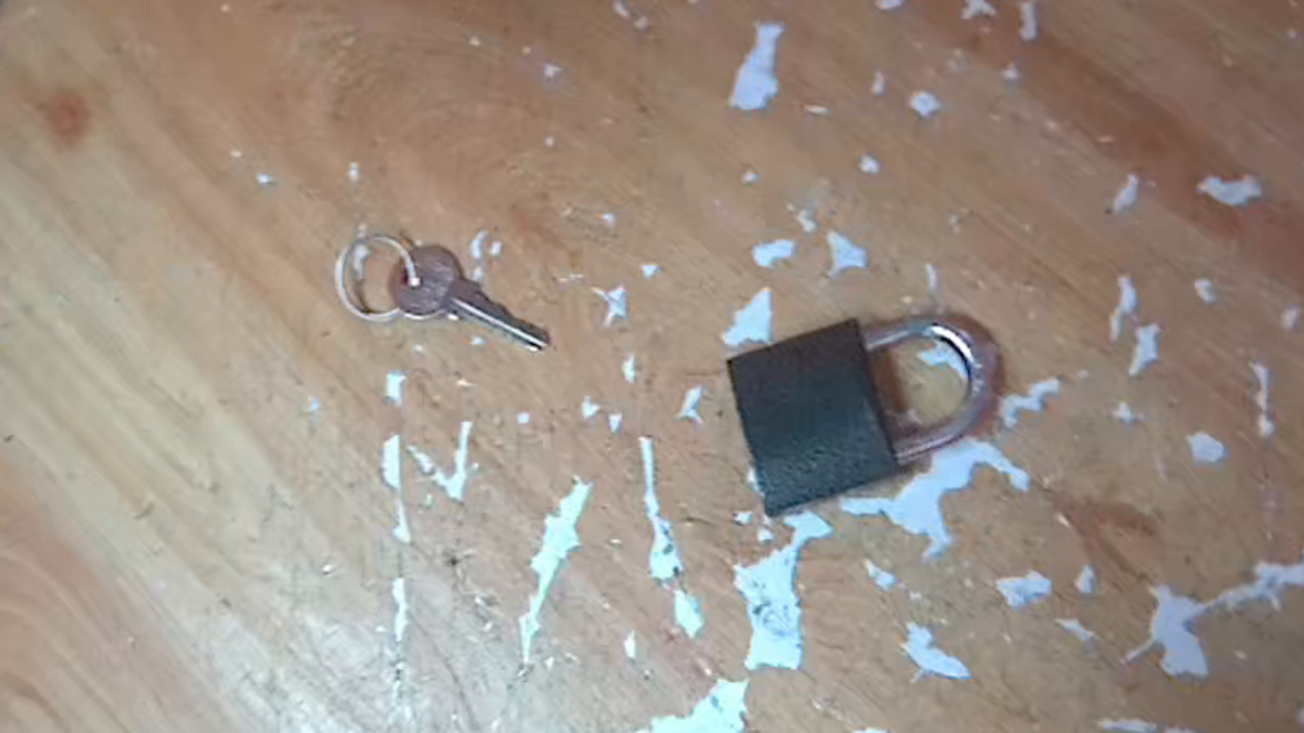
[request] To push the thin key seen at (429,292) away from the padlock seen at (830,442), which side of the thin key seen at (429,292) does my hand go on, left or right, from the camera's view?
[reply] Right.
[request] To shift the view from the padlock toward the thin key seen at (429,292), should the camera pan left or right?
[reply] Left.
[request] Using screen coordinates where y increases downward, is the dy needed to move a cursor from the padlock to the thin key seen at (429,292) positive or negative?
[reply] Negative.
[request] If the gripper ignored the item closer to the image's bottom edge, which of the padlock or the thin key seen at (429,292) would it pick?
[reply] The thin key.
